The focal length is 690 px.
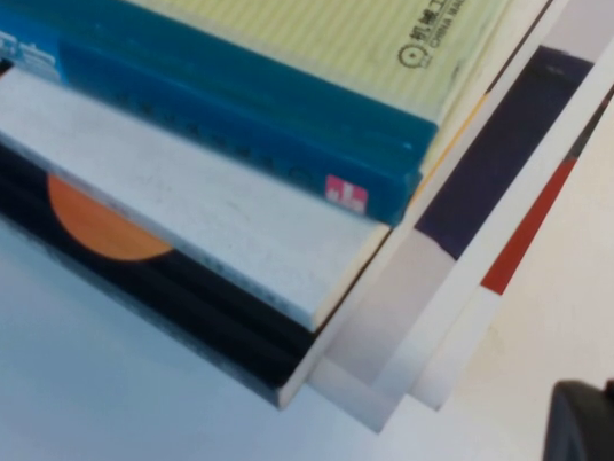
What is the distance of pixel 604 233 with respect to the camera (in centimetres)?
24.5

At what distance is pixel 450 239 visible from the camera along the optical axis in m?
0.192

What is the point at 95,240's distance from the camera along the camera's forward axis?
0.174 meters

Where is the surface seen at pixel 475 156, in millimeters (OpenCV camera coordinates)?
(50, -22, 205)

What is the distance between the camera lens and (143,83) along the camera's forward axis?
0.163m

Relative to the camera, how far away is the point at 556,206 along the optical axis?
0.251 m

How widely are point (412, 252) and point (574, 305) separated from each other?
78mm

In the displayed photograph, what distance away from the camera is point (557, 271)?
0.785ft

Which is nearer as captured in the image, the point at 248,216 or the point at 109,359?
the point at 248,216

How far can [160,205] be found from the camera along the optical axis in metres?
0.166

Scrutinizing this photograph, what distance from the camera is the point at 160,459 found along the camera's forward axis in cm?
21.5

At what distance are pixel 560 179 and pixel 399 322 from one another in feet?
0.227

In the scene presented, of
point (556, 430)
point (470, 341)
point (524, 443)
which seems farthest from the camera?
point (524, 443)

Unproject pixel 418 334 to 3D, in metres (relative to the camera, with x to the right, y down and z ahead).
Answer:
(0.029, 0.027, 0.179)

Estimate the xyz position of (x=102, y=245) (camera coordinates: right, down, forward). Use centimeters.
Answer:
(-5.1, 0.4, 17.4)

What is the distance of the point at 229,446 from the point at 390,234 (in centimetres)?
9.1

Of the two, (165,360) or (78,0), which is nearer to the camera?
(78,0)

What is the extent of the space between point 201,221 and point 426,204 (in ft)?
0.225

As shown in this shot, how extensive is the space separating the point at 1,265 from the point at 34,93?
8.8 centimetres

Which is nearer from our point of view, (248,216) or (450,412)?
(248,216)

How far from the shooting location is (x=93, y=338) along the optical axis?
23.2cm

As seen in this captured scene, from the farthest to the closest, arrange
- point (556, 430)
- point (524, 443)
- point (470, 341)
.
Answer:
point (524, 443)
point (470, 341)
point (556, 430)

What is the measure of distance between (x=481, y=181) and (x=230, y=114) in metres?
0.082
